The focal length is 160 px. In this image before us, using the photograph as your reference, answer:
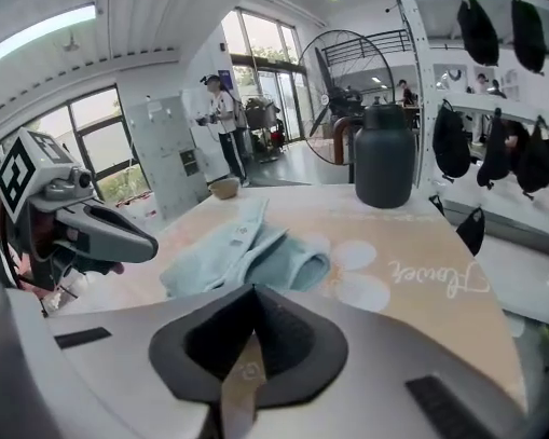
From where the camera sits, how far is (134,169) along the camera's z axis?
229.4 centimetres

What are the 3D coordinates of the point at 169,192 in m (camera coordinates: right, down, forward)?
(-1.735, -0.428, 2.346)

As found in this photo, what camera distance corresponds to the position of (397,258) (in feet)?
0.747

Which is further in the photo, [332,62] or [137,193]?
[332,62]

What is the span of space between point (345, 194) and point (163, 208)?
279.5cm

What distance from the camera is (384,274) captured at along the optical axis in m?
0.210

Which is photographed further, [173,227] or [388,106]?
[173,227]

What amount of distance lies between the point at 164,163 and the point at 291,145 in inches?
144.23

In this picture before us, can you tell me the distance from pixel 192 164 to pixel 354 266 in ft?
9.544

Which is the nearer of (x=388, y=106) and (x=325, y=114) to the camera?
(x=388, y=106)

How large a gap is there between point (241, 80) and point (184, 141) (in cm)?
241.9

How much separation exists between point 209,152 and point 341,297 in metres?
3.059

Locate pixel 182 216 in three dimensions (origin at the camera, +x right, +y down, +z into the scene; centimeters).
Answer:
(-29.7, -0.7, 47.8)

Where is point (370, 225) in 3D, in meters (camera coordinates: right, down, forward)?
(0.192, 0.015, 0.306)

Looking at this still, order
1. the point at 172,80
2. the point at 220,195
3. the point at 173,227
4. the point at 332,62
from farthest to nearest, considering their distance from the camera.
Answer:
the point at 332,62 → the point at 172,80 → the point at 220,195 → the point at 173,227

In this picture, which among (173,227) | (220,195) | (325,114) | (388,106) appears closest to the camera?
(388,106)

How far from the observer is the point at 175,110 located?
200.5 centimetres

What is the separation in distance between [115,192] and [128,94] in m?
1.793

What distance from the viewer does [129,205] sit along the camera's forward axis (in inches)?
78.93

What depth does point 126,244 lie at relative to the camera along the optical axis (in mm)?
113

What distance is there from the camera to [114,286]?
9.24 inches

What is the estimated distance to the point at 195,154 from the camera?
248.2cm

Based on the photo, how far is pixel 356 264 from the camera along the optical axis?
0.236 m
